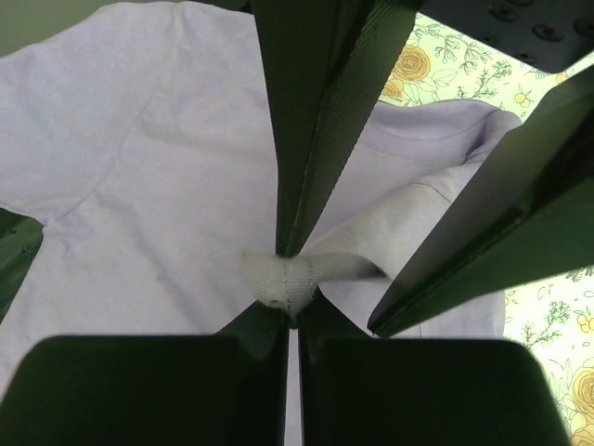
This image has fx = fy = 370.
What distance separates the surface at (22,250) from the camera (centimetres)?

Roughly 26.8 cm from the viewpoint.

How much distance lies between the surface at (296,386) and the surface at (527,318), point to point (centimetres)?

Straight line: 29.1 cm.

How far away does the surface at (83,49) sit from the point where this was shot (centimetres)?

Depth: 29.7 cm.

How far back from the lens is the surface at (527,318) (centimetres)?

Roughly 27.4 cm.

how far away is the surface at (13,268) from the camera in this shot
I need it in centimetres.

Approximately 26.4 cm.

